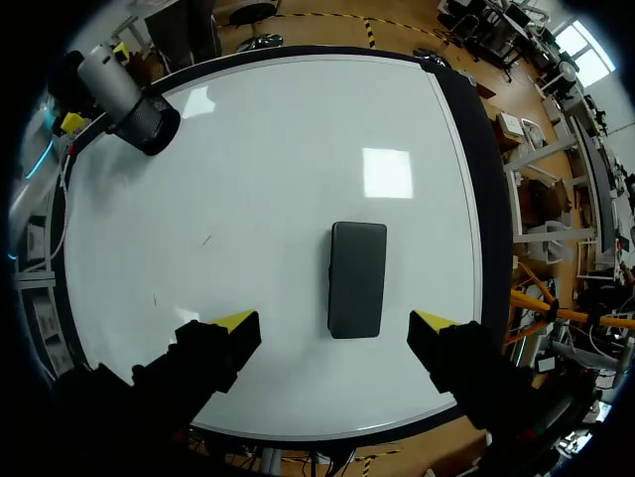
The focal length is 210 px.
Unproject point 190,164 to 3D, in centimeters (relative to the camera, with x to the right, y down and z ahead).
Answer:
(-17.8, -9.6, 21.3)

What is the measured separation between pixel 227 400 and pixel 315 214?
28.7 cm

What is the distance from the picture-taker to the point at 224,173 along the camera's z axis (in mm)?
216

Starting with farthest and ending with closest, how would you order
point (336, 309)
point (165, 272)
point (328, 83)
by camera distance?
point (328, 83), point (165, 272), point (336, 309)

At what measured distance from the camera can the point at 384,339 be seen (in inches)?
8.66

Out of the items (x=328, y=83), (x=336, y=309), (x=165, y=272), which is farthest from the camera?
(x=328, y=83)

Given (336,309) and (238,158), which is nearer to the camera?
(336,309)

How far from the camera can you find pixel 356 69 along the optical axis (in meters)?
0.234

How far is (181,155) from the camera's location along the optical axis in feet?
0.697

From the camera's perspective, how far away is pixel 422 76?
24.2 centimetres

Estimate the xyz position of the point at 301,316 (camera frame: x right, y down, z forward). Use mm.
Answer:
(-31, 84, 216)

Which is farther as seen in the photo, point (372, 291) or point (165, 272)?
point (165, 272)

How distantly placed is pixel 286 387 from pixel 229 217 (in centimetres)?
21.7

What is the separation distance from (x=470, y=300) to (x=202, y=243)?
0.349 m

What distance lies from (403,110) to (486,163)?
0.154m

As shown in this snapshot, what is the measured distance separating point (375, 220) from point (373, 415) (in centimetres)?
27.4

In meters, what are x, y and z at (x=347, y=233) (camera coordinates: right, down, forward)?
(0.015, -0.005, 0.175)

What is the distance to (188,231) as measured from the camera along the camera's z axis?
21.0cm

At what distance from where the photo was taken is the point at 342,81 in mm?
231

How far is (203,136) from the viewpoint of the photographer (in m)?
0.216

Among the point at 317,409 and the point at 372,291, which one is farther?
the point at 317,409

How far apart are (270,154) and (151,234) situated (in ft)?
0.639

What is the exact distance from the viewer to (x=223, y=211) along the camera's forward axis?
215 mm
